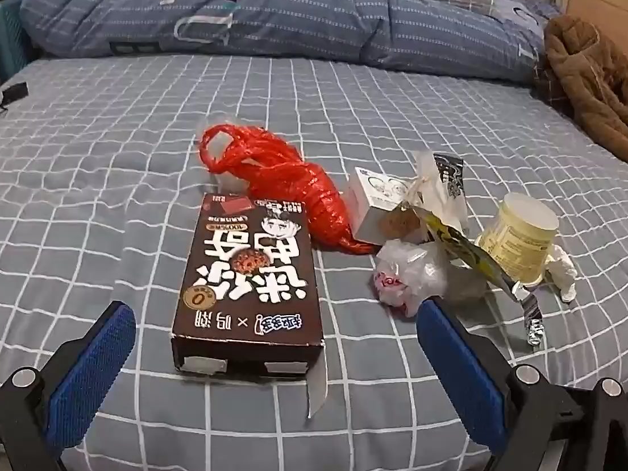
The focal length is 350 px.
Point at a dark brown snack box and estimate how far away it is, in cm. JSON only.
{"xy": [247, 309], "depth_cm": 21.2}
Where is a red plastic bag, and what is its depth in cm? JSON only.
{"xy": [275, 173], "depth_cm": 32.7}
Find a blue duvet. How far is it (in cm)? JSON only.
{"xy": [99, 1], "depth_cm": 77.8}
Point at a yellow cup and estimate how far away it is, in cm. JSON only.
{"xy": [522, 232], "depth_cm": 25.7}
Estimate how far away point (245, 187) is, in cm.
35.2
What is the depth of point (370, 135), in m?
0.512
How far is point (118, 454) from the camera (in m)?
0.185
